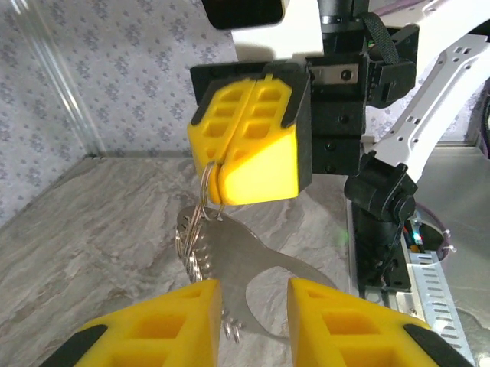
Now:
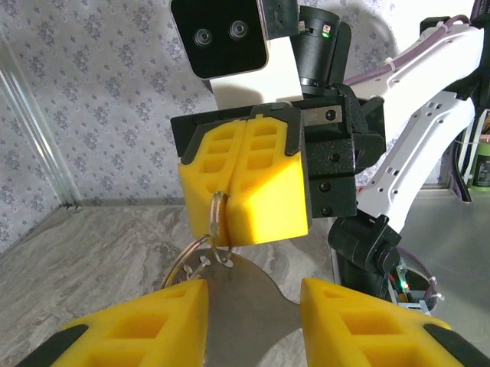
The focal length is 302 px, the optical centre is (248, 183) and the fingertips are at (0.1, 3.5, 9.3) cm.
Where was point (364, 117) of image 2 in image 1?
[394, 48]
